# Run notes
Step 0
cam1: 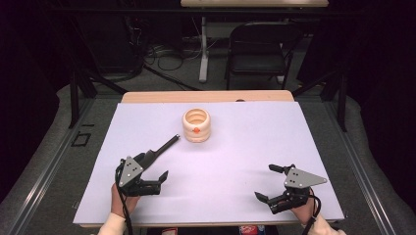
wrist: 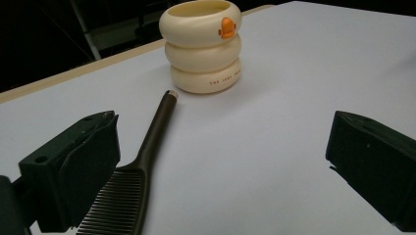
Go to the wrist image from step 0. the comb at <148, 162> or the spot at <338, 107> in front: the comb at <148, 162>
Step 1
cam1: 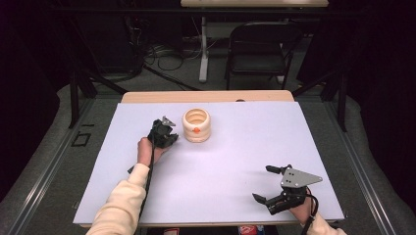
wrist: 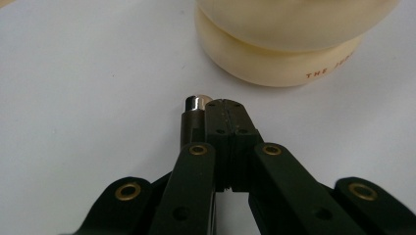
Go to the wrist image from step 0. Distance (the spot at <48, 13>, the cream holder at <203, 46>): 175.9 cm
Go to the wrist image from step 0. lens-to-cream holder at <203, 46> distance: 24.1 cm
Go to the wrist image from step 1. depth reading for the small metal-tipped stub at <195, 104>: 10.9 cm
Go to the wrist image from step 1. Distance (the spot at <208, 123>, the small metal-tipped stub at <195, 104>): 2.5 cm
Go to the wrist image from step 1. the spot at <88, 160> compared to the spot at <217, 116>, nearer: the spot at <217, 116>
